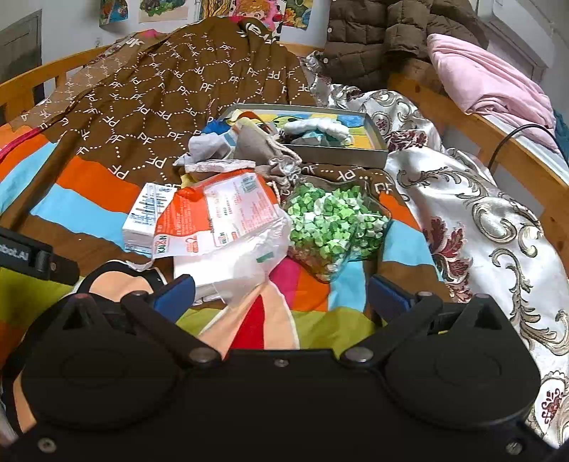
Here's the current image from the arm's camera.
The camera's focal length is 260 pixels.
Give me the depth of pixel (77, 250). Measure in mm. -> 273
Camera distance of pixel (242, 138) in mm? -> 422
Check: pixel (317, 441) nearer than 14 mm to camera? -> no
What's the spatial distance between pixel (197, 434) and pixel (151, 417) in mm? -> 12
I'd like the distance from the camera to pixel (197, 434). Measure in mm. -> 36
